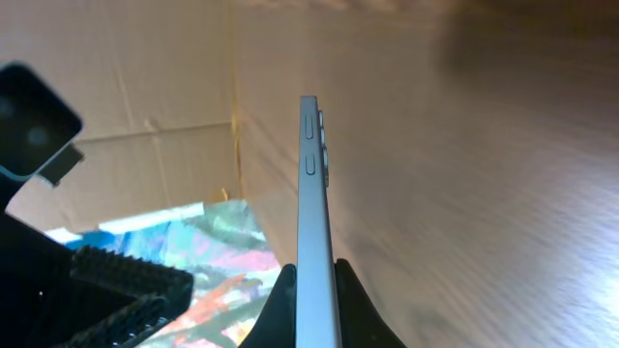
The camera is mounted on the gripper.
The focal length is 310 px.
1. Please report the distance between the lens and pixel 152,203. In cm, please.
Depth: 74.3 centimetres.
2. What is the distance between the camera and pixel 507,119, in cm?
Close to 15.1 centimetres.
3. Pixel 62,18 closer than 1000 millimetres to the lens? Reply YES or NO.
YES
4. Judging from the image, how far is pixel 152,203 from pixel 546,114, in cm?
That's roughly 77.5 centimetres.
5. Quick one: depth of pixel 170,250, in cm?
83.1 centimetres.
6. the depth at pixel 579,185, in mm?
Roughly 128 millimetres.
